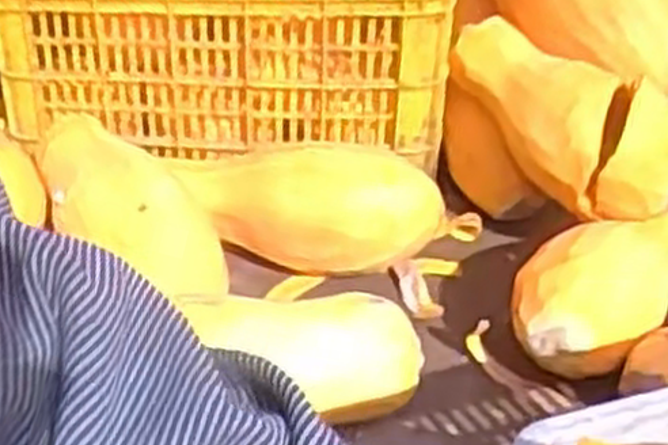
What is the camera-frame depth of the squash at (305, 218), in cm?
111.0
